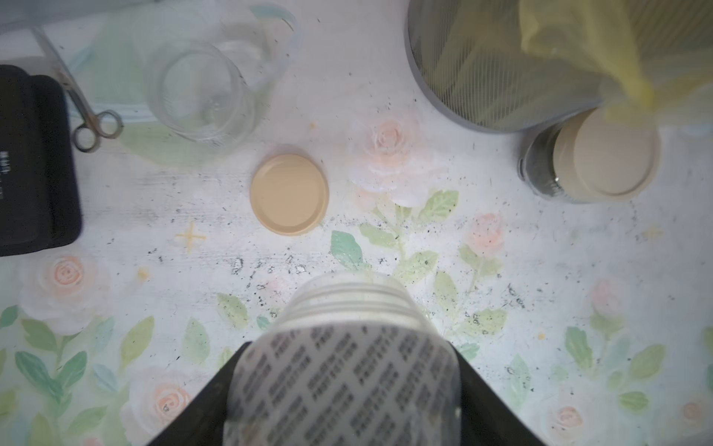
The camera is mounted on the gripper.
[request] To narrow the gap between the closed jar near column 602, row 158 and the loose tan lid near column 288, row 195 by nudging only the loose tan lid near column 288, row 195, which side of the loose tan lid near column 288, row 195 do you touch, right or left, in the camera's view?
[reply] Left
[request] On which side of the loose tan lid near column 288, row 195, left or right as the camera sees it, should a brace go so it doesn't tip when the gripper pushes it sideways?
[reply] Left
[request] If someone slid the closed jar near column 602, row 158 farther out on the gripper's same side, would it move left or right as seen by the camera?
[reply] Right
